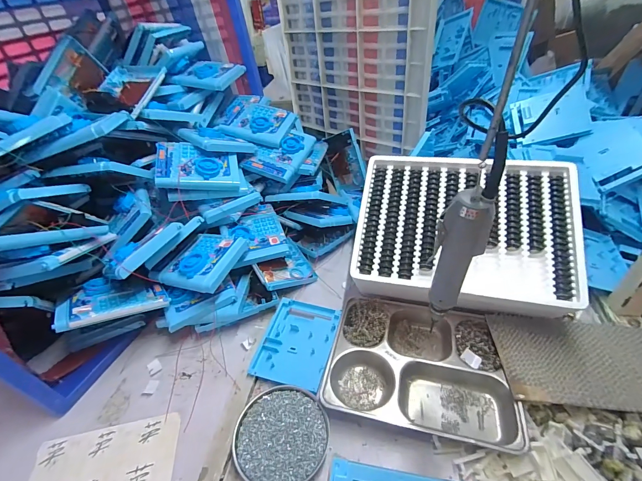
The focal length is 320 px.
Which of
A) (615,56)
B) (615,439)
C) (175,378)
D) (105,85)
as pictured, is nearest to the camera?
(615,439)

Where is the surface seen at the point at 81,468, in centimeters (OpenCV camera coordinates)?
(-34.6, 32.9, 45.6)

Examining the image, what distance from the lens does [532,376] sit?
46.5cm

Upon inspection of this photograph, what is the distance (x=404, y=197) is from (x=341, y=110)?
38.6 centimetres

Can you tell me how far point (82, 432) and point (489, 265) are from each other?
702mm

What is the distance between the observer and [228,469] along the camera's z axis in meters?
0.443

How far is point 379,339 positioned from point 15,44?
1.022 meters

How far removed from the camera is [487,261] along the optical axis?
1.694ft

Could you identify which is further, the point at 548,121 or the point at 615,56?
the point at 615,56

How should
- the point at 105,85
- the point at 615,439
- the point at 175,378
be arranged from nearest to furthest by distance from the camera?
the point at 615,439 < the point at 175,378 < the point at 105,85

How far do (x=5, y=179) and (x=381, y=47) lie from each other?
0.735 m

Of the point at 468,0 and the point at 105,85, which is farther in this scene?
the point at 468,0

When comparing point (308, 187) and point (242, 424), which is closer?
point (242, 424)

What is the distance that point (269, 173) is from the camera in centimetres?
74.2

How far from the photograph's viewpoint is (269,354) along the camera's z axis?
1.848ft

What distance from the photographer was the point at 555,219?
0.518 meters

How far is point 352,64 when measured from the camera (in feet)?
2.472

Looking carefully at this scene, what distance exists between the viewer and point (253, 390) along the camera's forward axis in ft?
1.733

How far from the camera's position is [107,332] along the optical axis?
23.82 inches

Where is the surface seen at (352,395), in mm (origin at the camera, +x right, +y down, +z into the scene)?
(51, 249, 506)

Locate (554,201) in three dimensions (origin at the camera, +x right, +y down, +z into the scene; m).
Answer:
(0.391, -0.065, 0.530)

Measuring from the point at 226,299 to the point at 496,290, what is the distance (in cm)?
46.4

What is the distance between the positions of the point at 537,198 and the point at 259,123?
611 millimetres
